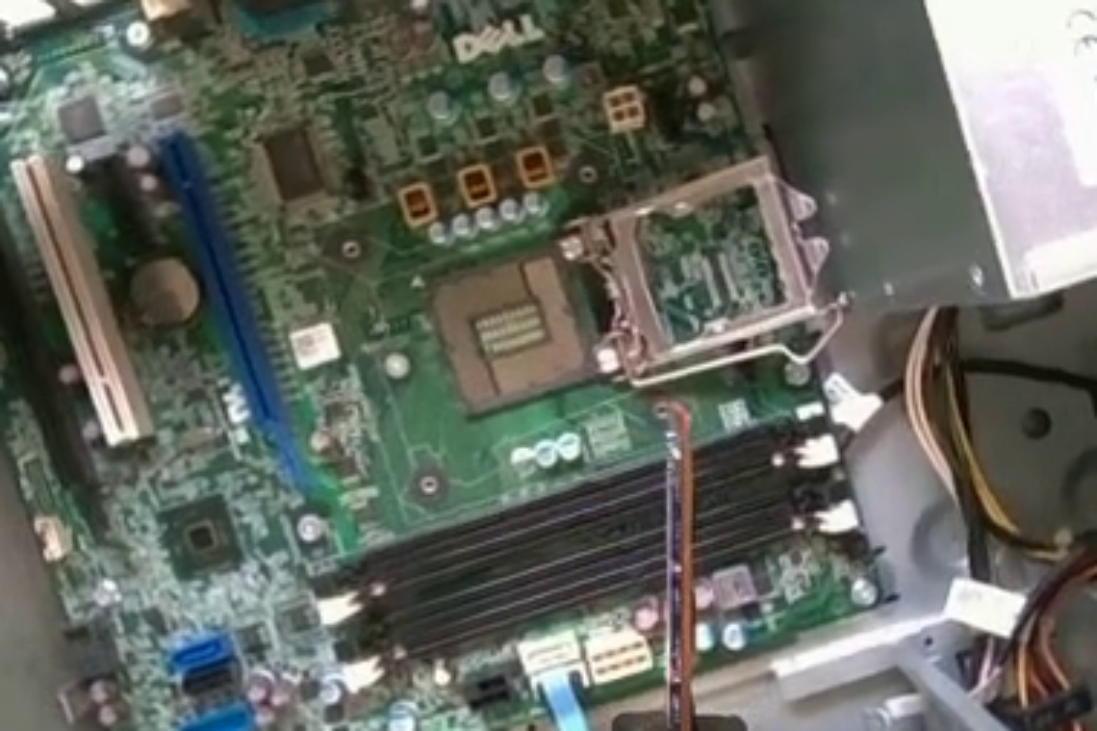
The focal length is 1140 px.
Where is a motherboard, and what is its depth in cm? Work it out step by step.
Pixel: (330, 290)
Endpoints: (12, 467), (804, 223)
Span in the image = √((804 − 12)² + (467 − 223)²) = 829 px
Physical span ≈ 24.8 cm
Distance from the camera = focal length × physical span / span in the image = 1140 × 24.8 / 829 = 34.1 cm
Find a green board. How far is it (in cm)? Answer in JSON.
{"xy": [492, 65], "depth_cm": 34.0}
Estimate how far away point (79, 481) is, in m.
0.34
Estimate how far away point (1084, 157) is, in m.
0.21
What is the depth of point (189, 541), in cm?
34.9
